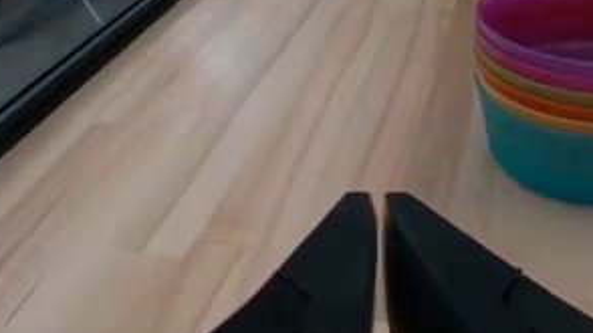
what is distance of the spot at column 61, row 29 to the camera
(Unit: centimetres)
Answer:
308.6
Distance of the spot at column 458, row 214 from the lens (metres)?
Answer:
0.317
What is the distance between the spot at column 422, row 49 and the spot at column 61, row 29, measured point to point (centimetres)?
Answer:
293.4
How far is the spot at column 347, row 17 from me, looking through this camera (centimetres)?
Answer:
52.8
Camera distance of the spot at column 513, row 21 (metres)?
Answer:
0.341
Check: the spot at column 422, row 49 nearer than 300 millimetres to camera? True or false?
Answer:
false
